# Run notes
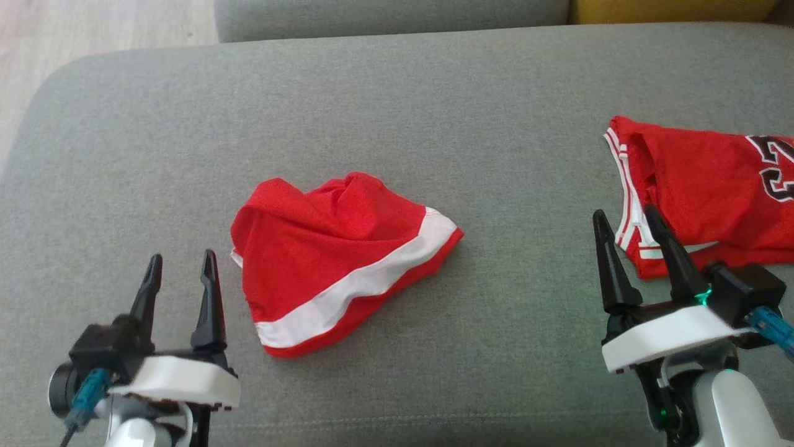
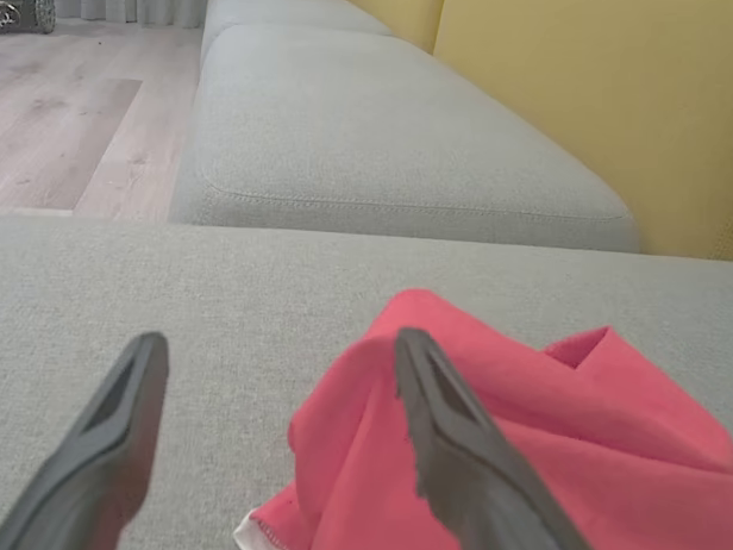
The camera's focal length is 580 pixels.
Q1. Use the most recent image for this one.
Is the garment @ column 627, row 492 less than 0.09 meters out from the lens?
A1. Nope.

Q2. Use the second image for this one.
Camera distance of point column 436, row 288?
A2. Roughly 0.412 meters.

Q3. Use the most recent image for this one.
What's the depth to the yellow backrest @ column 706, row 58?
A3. Roughly 0.737 meters.

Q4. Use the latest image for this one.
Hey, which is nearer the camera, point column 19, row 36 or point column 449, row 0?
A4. Point column 449, row 0.

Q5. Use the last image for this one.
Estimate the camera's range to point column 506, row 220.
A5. Roughly 0.689 meters.

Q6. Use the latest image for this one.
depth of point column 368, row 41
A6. Roughly 1.369 meters.

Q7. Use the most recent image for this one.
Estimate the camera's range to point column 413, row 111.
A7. Roughly 0.869 meters.

